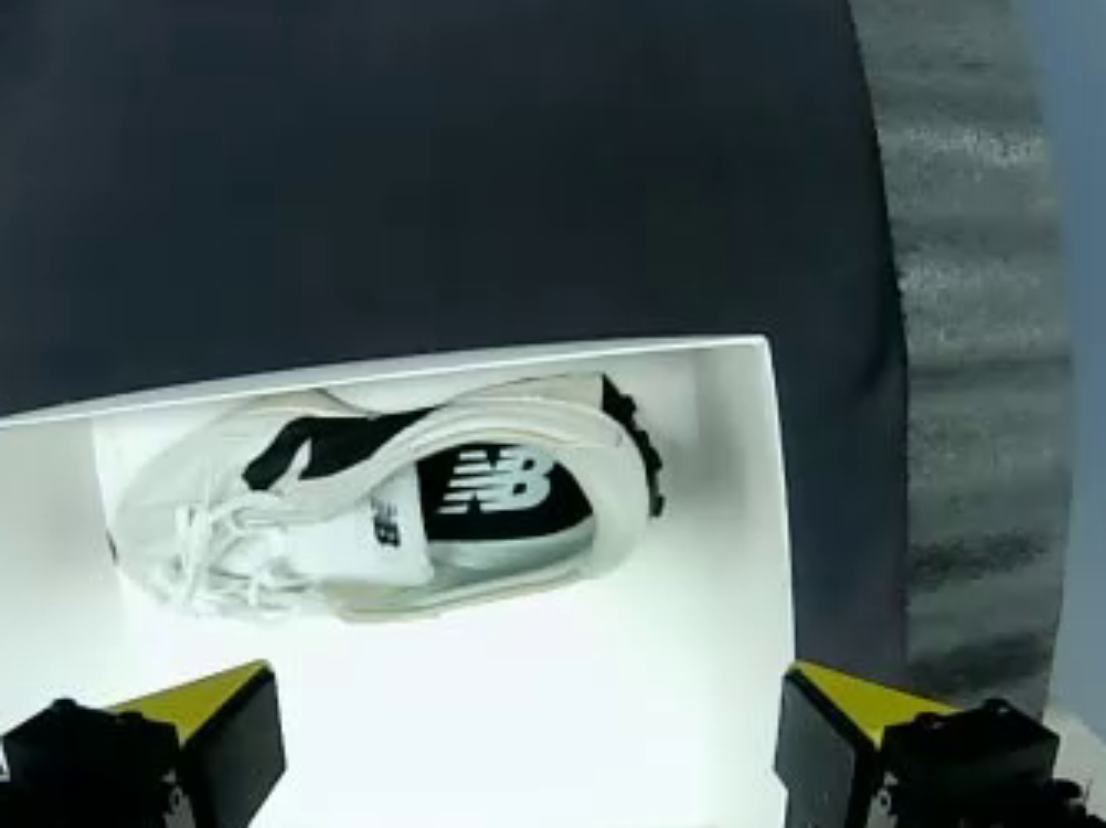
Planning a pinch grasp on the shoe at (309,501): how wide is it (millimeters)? 88
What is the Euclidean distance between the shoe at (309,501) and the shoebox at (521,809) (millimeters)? 240
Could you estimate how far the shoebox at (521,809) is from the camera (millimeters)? 379
